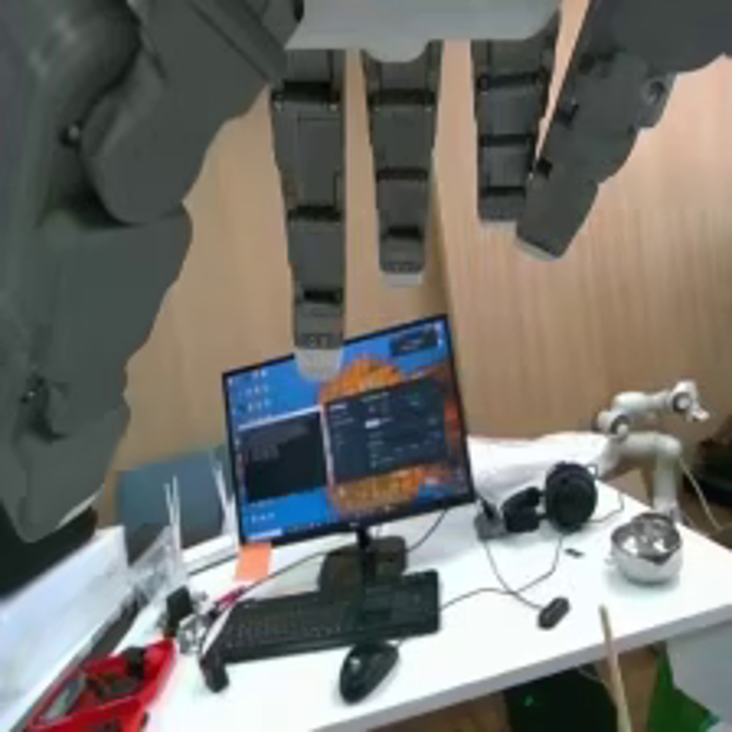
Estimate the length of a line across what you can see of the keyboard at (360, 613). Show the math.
Actual span ≈ 43.0 cm
Edges: (218, 638), (441, 600)
Span in pixels = √((441 - 218)² + (638 - 600)²) = 226 px
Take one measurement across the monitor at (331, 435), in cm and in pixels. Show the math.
Actual span ≈ 52.7 cm
Edges: (232, 455), (460, 411)
Span in pixels = √((460 - 232)² + (455 - 411)²) = 232 px
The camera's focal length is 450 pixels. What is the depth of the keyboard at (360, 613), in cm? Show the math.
Depth = focal length · actual span / span in pixels = 450 · 43.0 / 226 = 85.6 cm
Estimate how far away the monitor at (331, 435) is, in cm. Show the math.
Depth = focal length · actual span / span in pixels = 450 · 52.7 / 232 = 102.2 cm
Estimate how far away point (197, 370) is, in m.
2.55
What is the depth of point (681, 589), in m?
0.70
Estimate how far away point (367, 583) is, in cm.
92.0
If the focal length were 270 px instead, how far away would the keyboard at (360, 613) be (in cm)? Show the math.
Depth = focal length · actual span / span in pixels = 270 · 43.0 / 226 = 51.4 cm
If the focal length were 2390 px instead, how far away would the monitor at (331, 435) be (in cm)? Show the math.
Depth = focal length · actual span / span in pixels = 2390 · 52.7 / 232 = 542.9 cm
